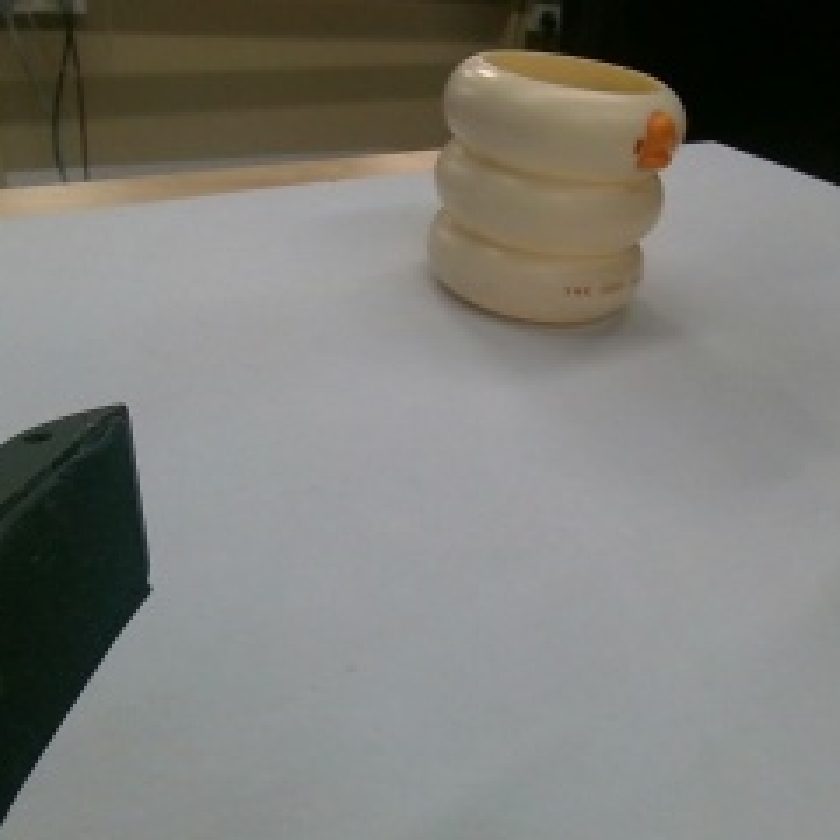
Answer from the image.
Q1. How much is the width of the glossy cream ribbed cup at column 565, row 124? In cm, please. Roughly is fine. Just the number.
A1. 10

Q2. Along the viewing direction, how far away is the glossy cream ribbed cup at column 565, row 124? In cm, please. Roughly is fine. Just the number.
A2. 29

